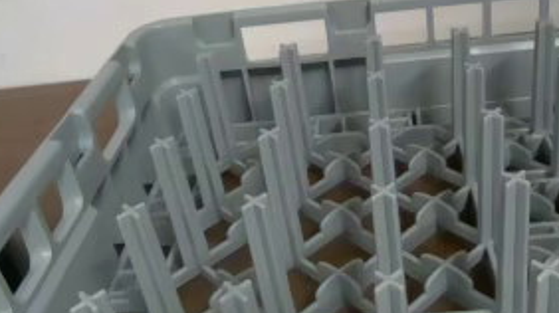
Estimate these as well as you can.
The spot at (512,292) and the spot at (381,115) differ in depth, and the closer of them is the spot at (512,292).
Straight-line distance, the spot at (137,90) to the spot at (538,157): 281mm.
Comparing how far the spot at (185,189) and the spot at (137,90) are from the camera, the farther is the spot at (137,90).
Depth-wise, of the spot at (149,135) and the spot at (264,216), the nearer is the spot at (264,216).
